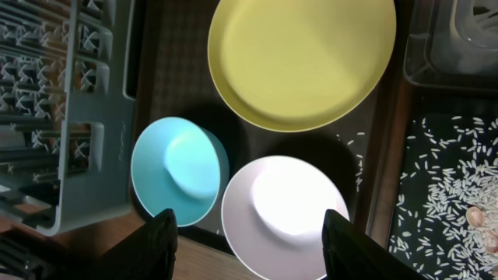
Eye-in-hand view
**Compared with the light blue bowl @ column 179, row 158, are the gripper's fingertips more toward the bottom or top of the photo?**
The gripper's fingertips are nearer the bottom of the photo than the light blue bowl @ column 179, row 158.

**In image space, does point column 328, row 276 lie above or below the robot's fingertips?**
In the picture, point column 328, row 276 is below the robot's fingertips.

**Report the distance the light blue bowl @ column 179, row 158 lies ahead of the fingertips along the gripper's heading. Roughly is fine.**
Roughly 8in.

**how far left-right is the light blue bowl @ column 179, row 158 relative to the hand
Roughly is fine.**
Should be 3in left.

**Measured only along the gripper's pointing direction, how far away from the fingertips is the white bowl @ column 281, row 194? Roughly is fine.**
About 6in.

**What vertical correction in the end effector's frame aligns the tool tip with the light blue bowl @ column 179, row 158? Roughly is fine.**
Shift 3in down.

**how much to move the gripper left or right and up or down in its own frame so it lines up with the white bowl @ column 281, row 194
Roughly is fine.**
It's 1in right and 4in down.

